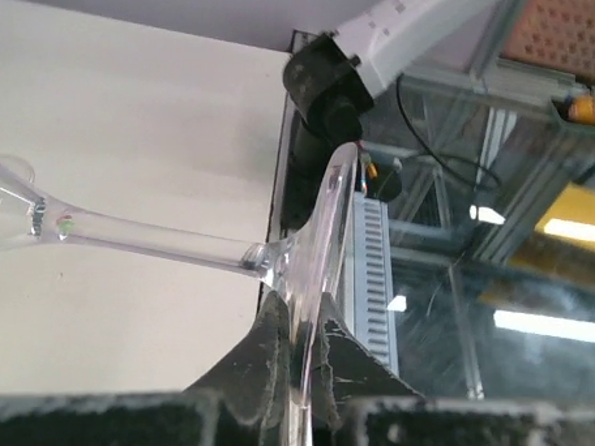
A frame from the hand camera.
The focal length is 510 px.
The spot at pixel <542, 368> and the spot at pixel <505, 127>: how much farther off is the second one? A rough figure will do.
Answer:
The spot at pixel <505, 127> is farther by 0.27 metres.
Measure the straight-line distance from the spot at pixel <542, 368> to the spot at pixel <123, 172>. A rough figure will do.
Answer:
Around 0.47 metres.
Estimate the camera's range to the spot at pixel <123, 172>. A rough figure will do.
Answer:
Estimated at 0.55 metres.
